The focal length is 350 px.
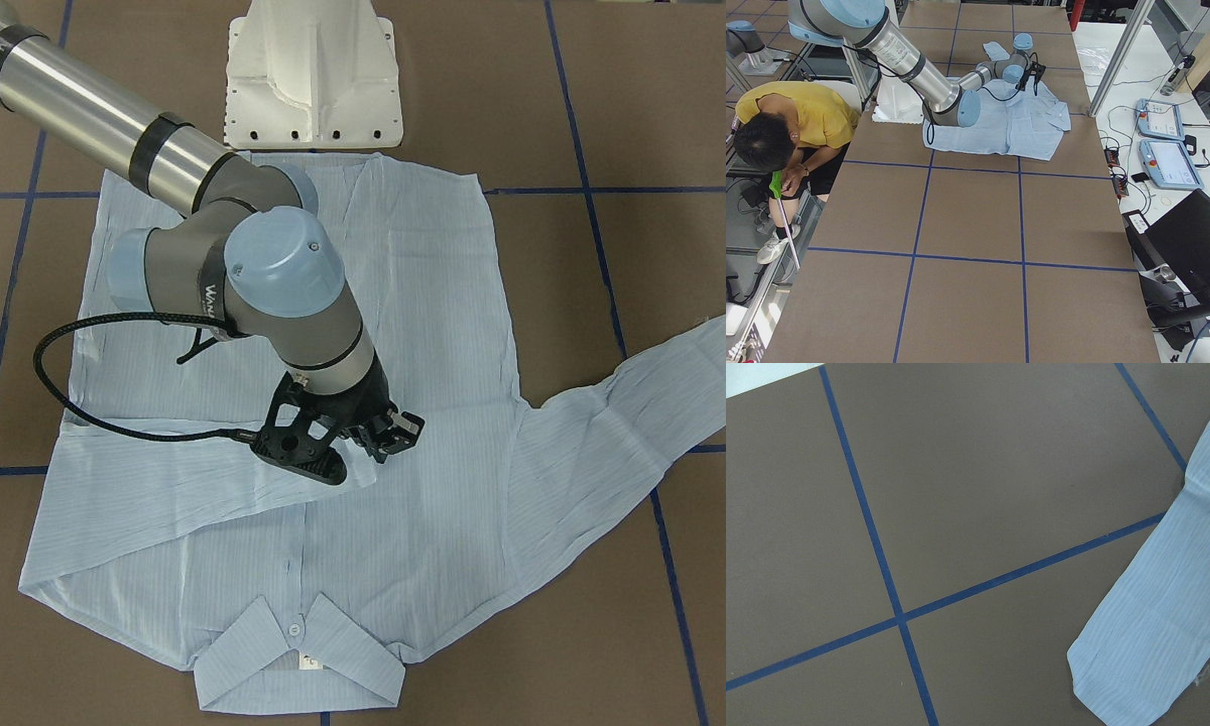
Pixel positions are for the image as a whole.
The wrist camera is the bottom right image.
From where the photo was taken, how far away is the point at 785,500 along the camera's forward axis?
1.518 ft

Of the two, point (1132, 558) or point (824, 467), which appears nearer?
point (1132, 558)

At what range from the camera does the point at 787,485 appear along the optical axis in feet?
1.54

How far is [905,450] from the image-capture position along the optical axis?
1.558ft

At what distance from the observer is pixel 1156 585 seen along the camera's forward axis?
0.41m

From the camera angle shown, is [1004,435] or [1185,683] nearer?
[1185,683]

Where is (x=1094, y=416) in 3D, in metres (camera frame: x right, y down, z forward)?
(0.171, -0.176, 0.475)

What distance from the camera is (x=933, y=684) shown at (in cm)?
39.0

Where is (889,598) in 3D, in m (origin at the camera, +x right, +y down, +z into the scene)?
(-0.094, 0.062, 0.420)

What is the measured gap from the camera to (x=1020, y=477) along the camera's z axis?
1.493 ft

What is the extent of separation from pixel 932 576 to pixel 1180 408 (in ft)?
1.31

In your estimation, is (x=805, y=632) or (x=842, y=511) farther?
(x=842, y=511)

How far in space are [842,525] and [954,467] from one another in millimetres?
163

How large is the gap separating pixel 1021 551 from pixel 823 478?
0.28 metres

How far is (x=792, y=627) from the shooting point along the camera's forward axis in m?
0.42

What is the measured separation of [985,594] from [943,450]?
0.662 ft

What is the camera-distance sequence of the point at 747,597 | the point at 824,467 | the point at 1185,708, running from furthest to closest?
the point at 824,467, the point at 747,597, the point at 1185,708

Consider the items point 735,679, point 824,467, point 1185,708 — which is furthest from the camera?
point 824,467

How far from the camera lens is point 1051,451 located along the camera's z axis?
0.46 metres

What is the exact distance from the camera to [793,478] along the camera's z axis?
18.54 inches

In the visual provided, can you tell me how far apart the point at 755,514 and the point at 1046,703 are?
427 millimetres

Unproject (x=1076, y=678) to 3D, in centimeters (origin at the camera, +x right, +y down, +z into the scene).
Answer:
(11.8, 14.3, 38.2)

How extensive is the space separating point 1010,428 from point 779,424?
1.066 feet
